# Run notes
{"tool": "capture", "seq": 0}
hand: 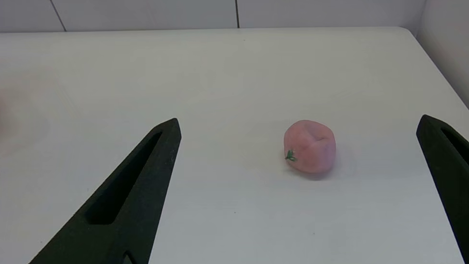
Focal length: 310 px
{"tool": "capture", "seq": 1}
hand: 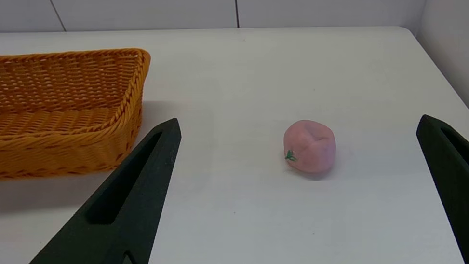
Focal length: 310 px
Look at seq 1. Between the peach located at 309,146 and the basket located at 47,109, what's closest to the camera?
the peach
